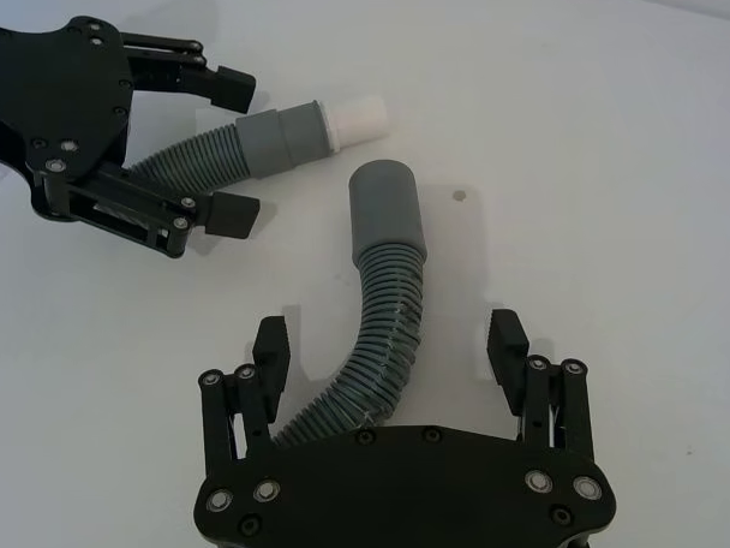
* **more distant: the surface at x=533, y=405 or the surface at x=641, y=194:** the surface at x=641, y=194
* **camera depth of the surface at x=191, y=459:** 155 mm
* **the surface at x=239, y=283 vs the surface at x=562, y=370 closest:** the surface at x=562, y=370
